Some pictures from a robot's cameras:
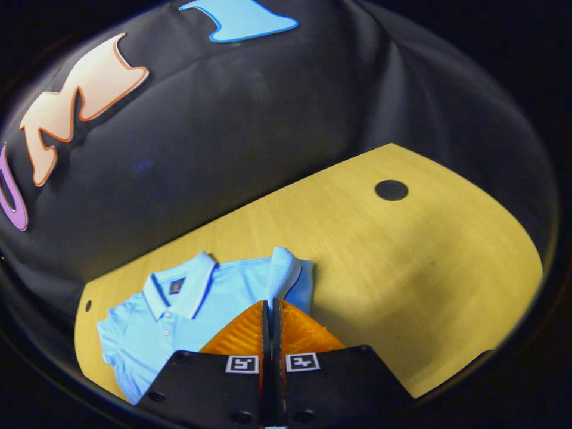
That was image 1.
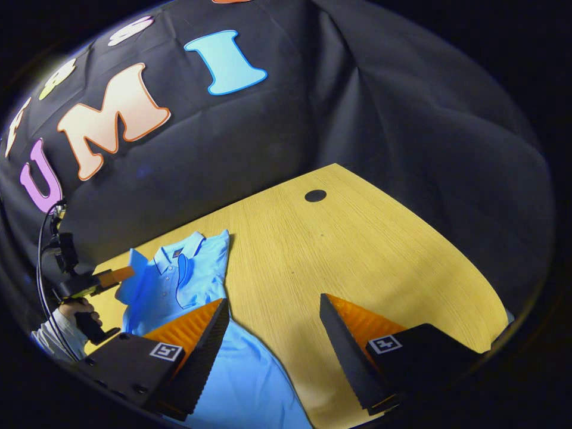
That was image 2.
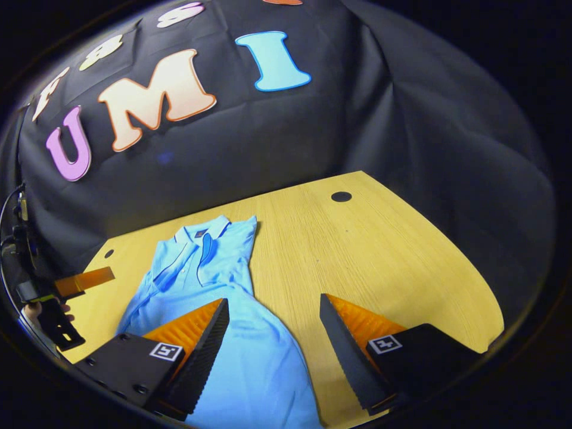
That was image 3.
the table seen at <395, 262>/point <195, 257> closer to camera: the table seen at <395, 262>
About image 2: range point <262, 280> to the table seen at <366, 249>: 182 mm
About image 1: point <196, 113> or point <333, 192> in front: point <196, 113>
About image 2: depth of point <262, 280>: 302 mm
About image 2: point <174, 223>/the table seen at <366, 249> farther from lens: point <174, 223>
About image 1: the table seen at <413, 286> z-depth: 158 mm
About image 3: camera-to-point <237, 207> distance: 561 mm
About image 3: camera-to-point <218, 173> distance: 528 mm
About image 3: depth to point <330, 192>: 512 mm
